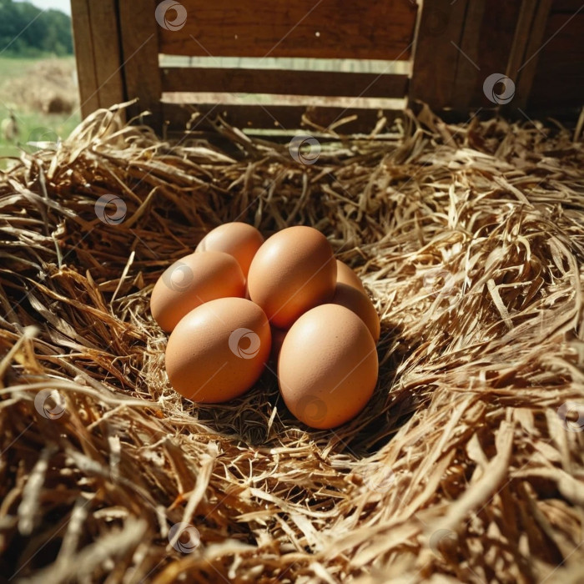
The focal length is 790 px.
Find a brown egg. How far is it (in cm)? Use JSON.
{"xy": [327, 366], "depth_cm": 34.3}
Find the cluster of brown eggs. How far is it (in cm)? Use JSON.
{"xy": [269, 322], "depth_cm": 38.8}
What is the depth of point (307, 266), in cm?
37.6
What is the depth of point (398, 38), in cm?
50.6
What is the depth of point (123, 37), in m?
0.488
